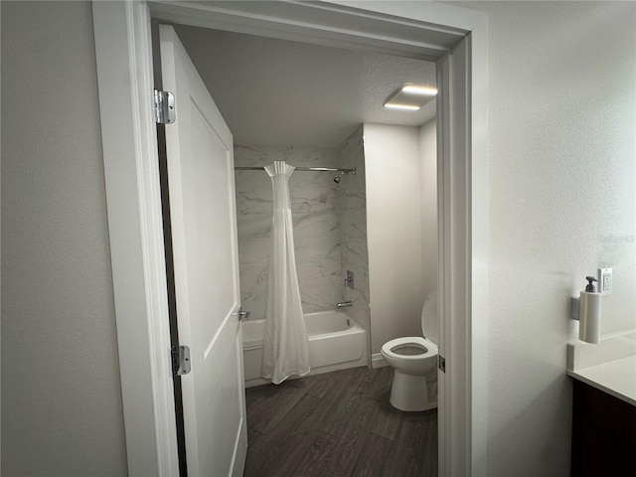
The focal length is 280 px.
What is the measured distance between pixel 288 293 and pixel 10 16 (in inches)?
84.9

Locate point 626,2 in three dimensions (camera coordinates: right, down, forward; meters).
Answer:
(1.18, -0.91, 1.06)

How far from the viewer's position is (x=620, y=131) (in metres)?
1.10

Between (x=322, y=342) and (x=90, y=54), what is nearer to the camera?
(x=90, y=54)

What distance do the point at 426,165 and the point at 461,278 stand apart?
1.97m

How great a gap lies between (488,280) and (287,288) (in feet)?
5.83

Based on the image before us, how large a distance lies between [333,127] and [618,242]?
2.10m

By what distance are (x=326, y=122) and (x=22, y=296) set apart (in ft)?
7.51

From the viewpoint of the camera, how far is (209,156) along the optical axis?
3.59 ft

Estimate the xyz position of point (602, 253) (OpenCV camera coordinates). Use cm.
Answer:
(114, 6, 111)

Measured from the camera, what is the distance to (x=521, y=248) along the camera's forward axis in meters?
0.98

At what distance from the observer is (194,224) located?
34.5 inches

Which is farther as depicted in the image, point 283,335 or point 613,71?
point 283,335

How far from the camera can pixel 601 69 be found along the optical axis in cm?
106

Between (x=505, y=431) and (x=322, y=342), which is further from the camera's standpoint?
(x=322, y=342)

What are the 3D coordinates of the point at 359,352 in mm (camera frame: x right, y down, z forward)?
(402, 1110, 2701)

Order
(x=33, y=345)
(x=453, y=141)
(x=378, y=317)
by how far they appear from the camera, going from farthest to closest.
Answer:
1. (x=378, y=317)
2. (x=453, y=141)
3. (x=33, y=345)

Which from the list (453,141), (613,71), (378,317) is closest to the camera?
(453,141)

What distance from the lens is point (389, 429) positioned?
1.87 metres

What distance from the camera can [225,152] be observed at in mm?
1402

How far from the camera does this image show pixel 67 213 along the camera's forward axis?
2.00ft

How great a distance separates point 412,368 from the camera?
6.47ft

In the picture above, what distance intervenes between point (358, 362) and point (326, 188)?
6.26 ft
